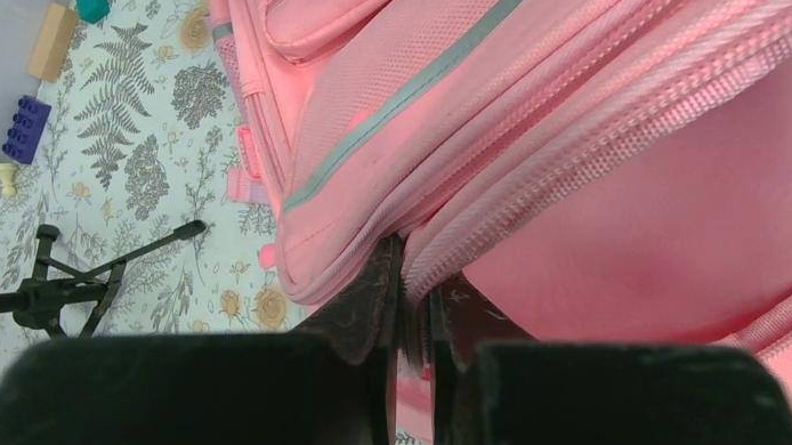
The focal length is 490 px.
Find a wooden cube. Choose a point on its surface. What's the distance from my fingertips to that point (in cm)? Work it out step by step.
Where the fingertips would meet: pixel (417, 250), depth: about 14.9 cm
Wooden cube: pixel (61, 18), depth: about 47.6 cm
Ahead = object depth - fingertip depth = 47.6 - 14.9 = 32.7 cm
Right of the fingertips: about -35.5 cm
Down from the fingertips: about -18.6 cm
Straight-line distance = sqrt(ahead^2 + right^2 + down^2) = sqrt(32.7^2 + (-35.5)^2 + (-18.6)^2) = 51.7 cm
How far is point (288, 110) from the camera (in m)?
0.263
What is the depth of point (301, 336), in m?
0.036
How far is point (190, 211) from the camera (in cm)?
41.1
